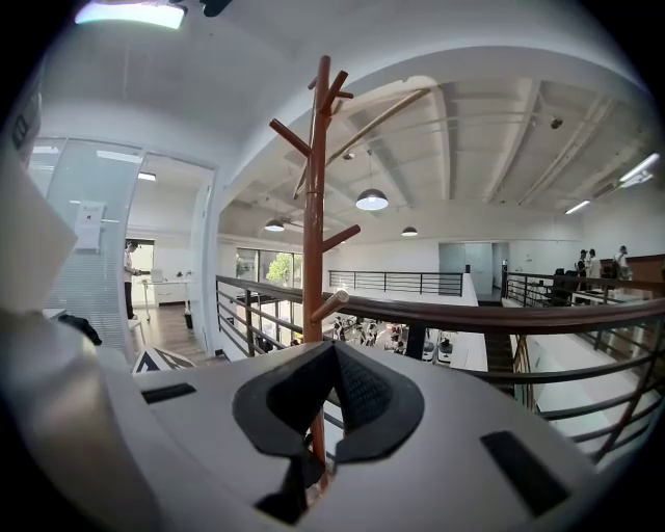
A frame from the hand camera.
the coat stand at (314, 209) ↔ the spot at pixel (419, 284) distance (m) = 6.7
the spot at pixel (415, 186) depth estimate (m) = 4.7
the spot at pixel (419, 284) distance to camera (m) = 5.9
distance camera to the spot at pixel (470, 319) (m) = 0.4
